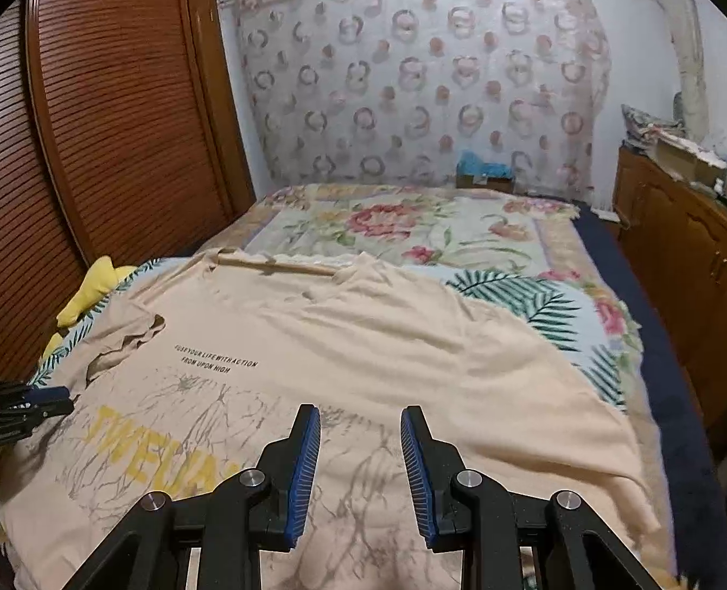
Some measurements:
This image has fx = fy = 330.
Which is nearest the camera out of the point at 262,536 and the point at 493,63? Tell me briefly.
I'd say the point at 262,536.

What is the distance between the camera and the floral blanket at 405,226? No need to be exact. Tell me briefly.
About 116 centimeters.

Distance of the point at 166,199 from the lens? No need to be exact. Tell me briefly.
Somewhere near 95 centimeters.

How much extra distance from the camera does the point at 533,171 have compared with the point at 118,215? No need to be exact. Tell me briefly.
That's about 92 centimeters.

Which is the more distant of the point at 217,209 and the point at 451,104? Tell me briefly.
The farther one is the point at 451,104.

